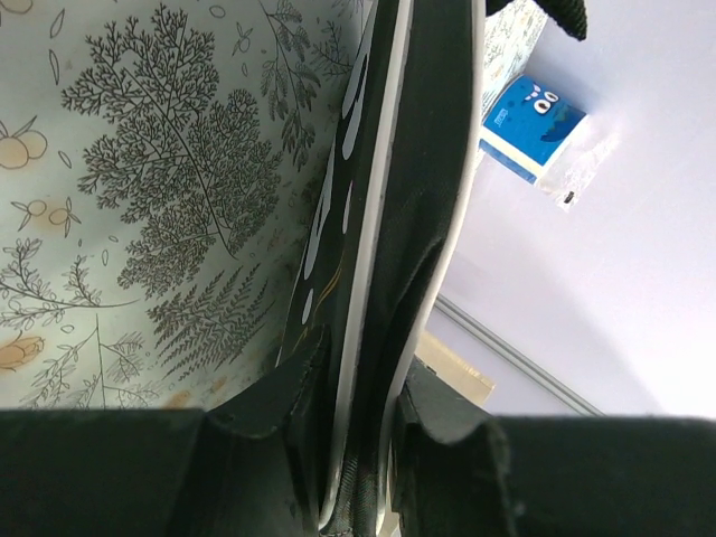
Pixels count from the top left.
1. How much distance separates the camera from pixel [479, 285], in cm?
102.1 cm
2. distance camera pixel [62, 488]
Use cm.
3.0 cm
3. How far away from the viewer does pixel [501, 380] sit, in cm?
109.4 cm
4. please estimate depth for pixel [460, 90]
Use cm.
8.8 cm
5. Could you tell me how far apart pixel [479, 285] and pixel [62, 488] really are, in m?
1.036 m
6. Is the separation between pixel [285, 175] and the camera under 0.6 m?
yes
